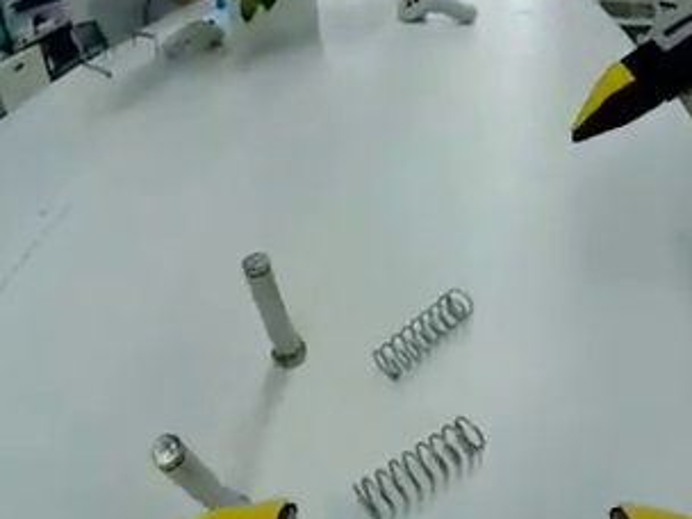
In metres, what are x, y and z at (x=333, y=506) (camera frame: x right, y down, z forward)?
(-0.009, 0.092, 0.165)

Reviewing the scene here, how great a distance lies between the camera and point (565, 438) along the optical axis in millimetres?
166

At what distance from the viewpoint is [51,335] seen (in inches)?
10.62

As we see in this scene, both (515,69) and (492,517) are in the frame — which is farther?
(515,69)

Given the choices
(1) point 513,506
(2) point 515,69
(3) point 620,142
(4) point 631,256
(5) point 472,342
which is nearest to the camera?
(1) point 513,506

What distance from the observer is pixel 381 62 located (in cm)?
53.9

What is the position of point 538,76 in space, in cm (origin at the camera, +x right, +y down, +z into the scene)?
(19.6, -20.1, 46.0)

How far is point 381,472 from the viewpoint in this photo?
0.567 ft

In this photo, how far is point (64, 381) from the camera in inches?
9.38

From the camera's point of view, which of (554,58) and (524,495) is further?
(554,58)

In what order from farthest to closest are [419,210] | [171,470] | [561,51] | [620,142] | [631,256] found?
[561,51]
[620,142]
[419,210]
[631,256]
[171,470]

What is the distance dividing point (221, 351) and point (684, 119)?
43.7 centimetres

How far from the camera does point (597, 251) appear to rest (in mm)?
243

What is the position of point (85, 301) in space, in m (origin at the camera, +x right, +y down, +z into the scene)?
(-0.177, 0.024, 0.288)

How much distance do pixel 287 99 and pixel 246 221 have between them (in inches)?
8.62

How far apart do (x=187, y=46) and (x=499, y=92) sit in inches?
23.54

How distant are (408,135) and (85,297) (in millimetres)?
272

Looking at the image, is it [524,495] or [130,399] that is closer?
[524,495]

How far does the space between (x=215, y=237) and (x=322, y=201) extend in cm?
7.6

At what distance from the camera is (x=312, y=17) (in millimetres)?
690

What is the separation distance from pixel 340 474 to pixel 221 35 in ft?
2.553

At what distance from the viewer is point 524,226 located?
269mm

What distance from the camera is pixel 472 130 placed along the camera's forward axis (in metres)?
0.371
